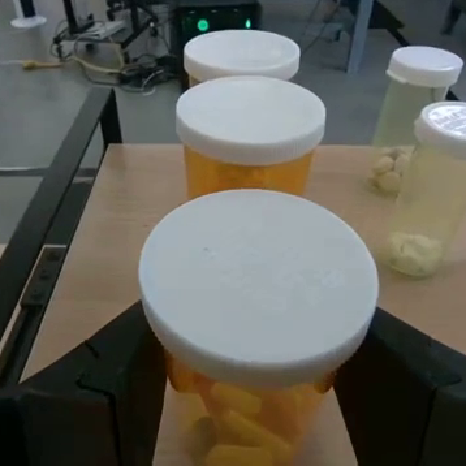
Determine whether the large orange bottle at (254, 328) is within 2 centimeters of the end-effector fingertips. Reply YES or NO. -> NO
